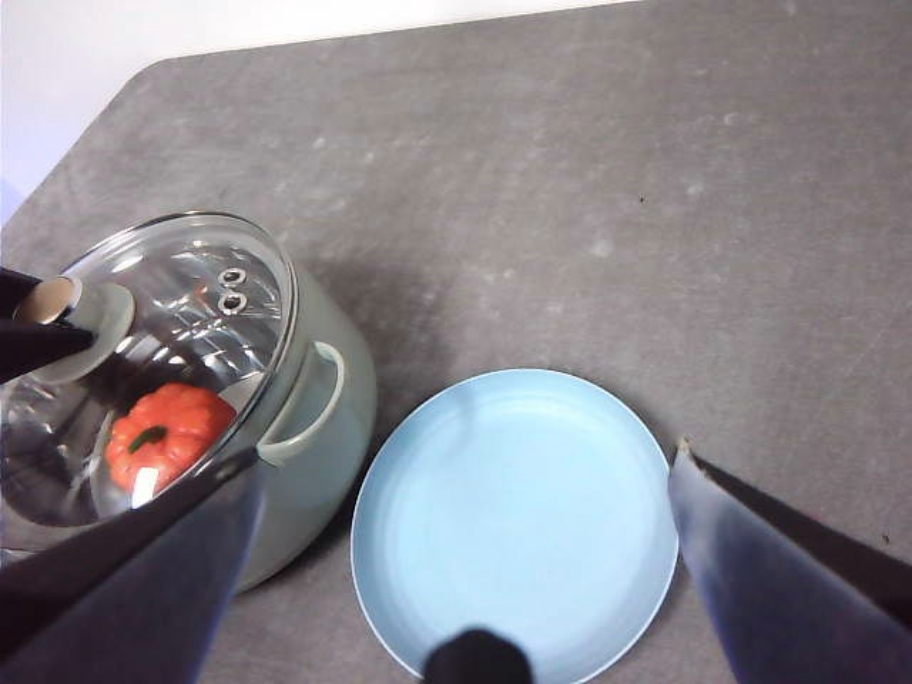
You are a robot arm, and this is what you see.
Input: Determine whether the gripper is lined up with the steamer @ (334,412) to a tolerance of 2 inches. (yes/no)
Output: No
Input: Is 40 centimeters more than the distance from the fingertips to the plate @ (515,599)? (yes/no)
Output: Yes
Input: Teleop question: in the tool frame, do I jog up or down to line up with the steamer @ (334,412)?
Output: You'd move down.
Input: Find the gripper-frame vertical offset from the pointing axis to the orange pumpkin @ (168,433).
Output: Move 0.122 meters down.
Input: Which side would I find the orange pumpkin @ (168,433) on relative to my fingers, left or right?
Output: Looks like left.
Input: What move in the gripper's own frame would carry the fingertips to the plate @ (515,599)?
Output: Shift 0.028 meters right, 0.206 meters down and 0.181 meters forward.
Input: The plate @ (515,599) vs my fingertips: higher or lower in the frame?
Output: In the frame, the plate @ (515,599) appears lower than the fingertips.
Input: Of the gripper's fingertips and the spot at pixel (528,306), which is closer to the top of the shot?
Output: The spot at pixel (528,306) is nearer the top of the shot than the gripper's fingertips.
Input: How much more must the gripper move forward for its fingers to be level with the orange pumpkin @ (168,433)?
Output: Approx. 0.229 meters.
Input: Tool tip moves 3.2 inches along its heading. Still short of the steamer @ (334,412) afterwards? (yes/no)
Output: Yes
